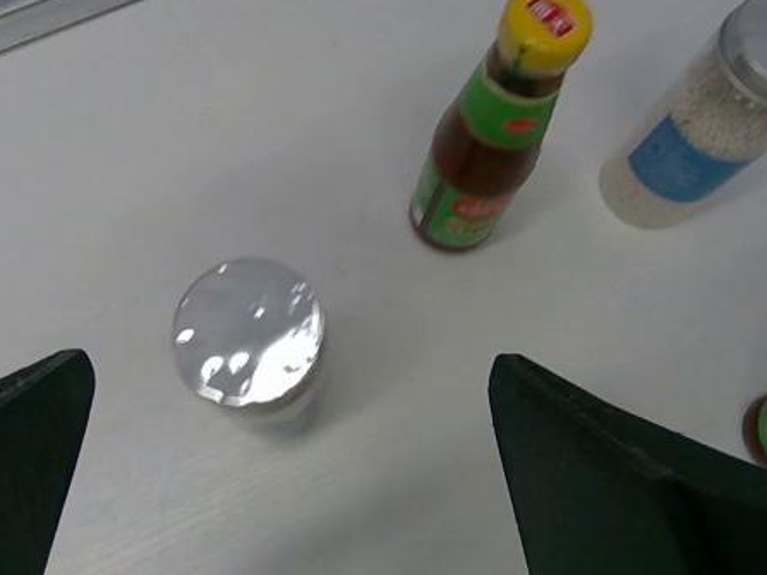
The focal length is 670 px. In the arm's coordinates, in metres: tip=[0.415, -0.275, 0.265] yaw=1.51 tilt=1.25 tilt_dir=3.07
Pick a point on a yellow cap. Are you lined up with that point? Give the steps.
Yellow cap: at (546, 26)
Where the gripper would land if lowered vertically: (292, 474)
Offset right in the image ≈ 0.090 m
Offset up in the image ≈ 0.139 m
Image right, in the arm's axes = (cos(yaw), sin(yaw)) = (cos(1.51), sin(1.51)) = (0.061, 0.998)
Image up, in the arm's axes = (-sin(yaw), cos(yaw)) = (-0.998, 0.061)
Move = offset right * image right + offset up * image up = 0.090 * (0.061, 0.998) + 0.139 * (-0.998, 0.061) = (-0.133, 0.098) m
Goal = tip + move = (0.415, -0.275) + (-0.133, 0.098) = (0.282, -0.177) m
Distance to move = sqrt((-0.133)^2 + 0.098^2) = 0.165 m
Lined up (within 0.02 m)? 0.165 >= 0.02, so no
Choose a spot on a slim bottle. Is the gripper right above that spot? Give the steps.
Slim bottle: at (488, 138)
Where the gripper would land if lowered vertically: (292, 474)
Offset right in the image ≈ 0.084 m
Offset up in the image ≈ 0.132 m
Image right, in the arm's axes = (cos(yaw), sin(yaw)) = (cos(1.51), sin(1.51)) = (0.061, 0.998)
Image up, in the arm's axes = (-sin(yaw), cos(yaw)) = (-0.998, 0.061)
Move = offset right * image right + offset up * image up = 0.084 * (0.061, 0.998) + 0.132 * (-0.998, 0.061) = (-0.127, 0.092) m
Goal = tip + move = (0.415, -0.275) + (-0.127, 0.092) = (0.288, -0.183) m
Distance to move = sqrt((-0.127)^2 + 0.092^2) = 0.157 m
Lined up (within 0.02 m)? 0.157 >= 0.02, so no
